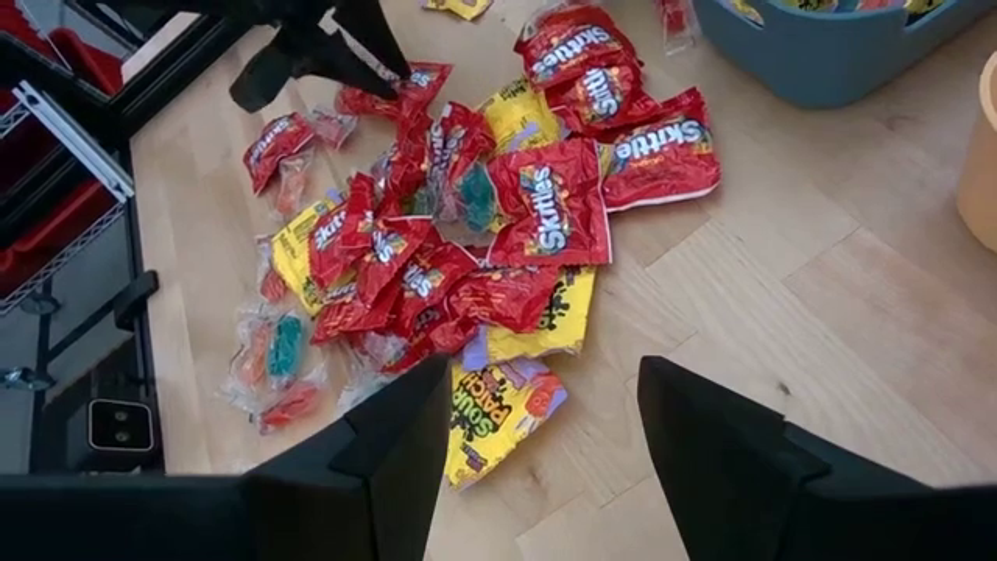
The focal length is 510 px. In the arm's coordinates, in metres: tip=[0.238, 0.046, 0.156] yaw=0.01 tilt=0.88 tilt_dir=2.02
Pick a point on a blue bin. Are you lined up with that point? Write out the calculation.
Blue bin: pixel (821, 55)
Going straight down, the gripper lands at: (679, 445)
Offset right in the picture: about 0.094 m
Offset up in the picture: about 0.165 m
Picture right, in the arm's axes = (cos(yaw), sin(yaw)) = (cos(0.01), sin(0.01)) = (1.000, 0.010)
Picture up, in the arm's axes = (-sin(yaw), cos(yaw)) = (-0.010, 1.000)
Move = offset right * picture right + offset up * picture up = 0.094 * (1.000, 0.010) + 0.165 * (-0.010, 1.000) = (0.092, 0.166) m
Target = tip + move = (0.238, 0.046) + (0.092, 0.166) = (0.330, 0.212) m
Distance to move = sqrt(0.092^2 + 0.166^2) = 0.190 m
Lined up (within 0.02 m)? 0.190 >= 0.02, so no
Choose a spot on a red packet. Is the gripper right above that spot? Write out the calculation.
Red packet: pixel (662, 164)
Going straight down, the gripper lands at: (679, 445)
Offset right in the picture: about 0.013 m (measured in the arm's xy plane; from this camera angle, the point appears left of the landing spot)
Offset up in the picture: about 0.155 m
Picture right, in the arm's axes = (cos(yaw), sin(yaw)) = (cos(0.01), sin(0.01)) = (1.000, 0.010)
Picture up, in the arm's axes = (-sin(yaw), cos(yaw)) = (-0.010, 1.000)
Move = offset right * picture right + offset up * picture up = 0.013 * (1.000, 0.010) + 0.155 * (-0.010, 1.000) = (0.011, 0.155) m
Target = tip + move = (0.238, 0.046) + (0.011, 0.155) = (0.249, 0.201) m
Distance to move = sqrt(0.011^2 + 0.155^2) = 0.155 m
Lined up (within 0.02 m)? 0.155 >= 0.02, so no
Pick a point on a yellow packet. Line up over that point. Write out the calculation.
Yellow packet: pixel (524, 125)
Going straight down, the gripper lands at: (679, 445)
Offset right in the picture: about -0.073 m
Offset up in the picture: about 0.212 m
Picture right, in the arm's axes = (cos(yaw), sin(yaw)) = (cos(0.01), sin(0.01)) = (1.000, 0.010)
Picture up, in the arm's axes = (-sin(yaw), cos(yaw)) = (-0.010, 1.000)
Move = offset right * picture right + offset up * picture up = -0.073 * (1.000, 0.010) + 0.212 * (-0.010, 1.000) = (-0.075, 0.211) m
Target = tip + move = (0.238, 0.046) + (-0.075, 0.211) = (0.163, 0.257) m
Distance to move = sqrt((-0.075)^2 + 0.211^2) = 0.224 m
Already lined up (within 0.02 m)? 0.224 >= 0.02, so no
